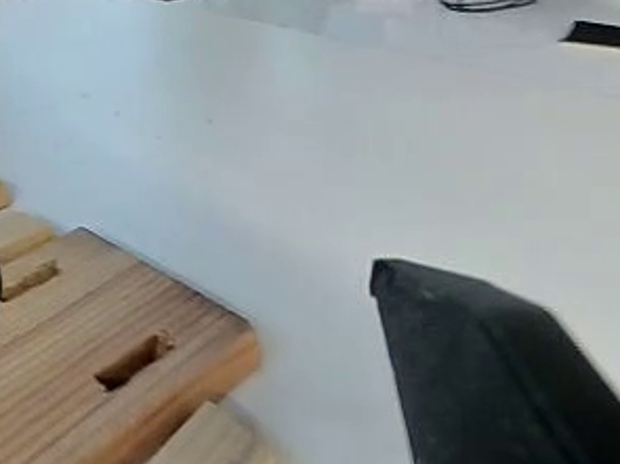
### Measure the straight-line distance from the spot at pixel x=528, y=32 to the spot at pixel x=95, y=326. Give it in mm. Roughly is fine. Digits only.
550

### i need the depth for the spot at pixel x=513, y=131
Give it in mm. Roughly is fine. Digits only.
479

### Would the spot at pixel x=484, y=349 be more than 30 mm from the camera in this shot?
Yes.

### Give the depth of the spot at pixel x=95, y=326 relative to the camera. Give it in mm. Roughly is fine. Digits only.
272

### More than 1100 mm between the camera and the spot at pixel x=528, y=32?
No.

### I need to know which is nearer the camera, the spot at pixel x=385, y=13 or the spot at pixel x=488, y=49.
spot at pixel x=488, y=49

